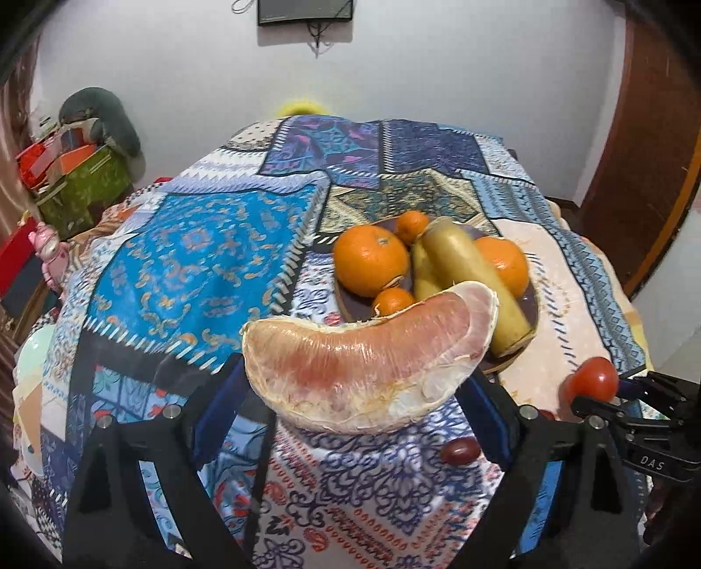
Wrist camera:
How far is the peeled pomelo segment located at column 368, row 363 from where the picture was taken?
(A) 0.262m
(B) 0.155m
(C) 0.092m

(C)

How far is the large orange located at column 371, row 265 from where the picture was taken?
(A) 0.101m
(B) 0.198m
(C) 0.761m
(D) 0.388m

(B)

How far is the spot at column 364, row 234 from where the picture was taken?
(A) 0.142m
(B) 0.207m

(B)

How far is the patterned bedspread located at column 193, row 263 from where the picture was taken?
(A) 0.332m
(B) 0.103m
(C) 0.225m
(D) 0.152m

(C)

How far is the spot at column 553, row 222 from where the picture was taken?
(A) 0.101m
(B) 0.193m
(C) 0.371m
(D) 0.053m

(C)

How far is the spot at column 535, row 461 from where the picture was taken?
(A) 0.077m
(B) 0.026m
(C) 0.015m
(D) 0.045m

(D)

